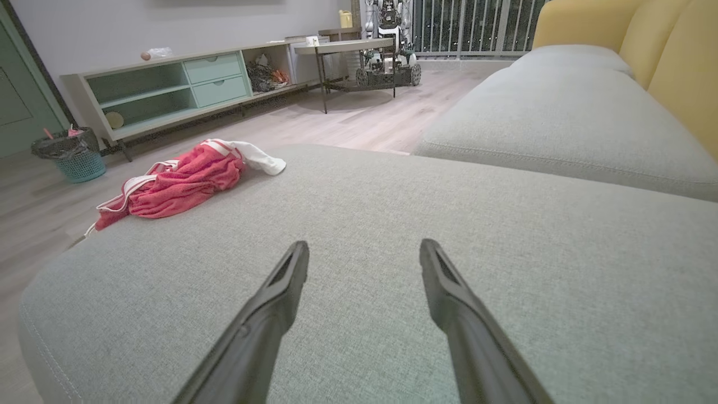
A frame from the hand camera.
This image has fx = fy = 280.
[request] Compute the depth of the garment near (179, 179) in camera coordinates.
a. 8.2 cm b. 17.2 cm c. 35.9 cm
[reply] c. 35.9 cm
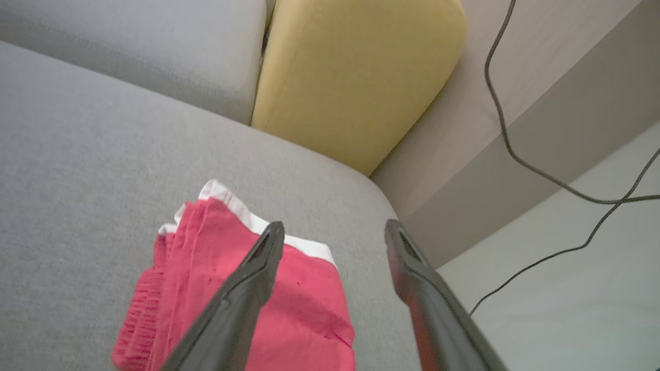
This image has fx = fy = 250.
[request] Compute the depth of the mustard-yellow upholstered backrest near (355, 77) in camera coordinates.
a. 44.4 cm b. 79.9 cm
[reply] a. 44.4 cm
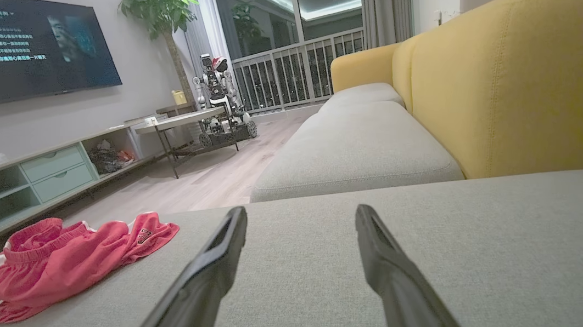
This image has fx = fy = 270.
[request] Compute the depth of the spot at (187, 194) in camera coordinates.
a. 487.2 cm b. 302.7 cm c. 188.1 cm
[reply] c. 188.1 cm
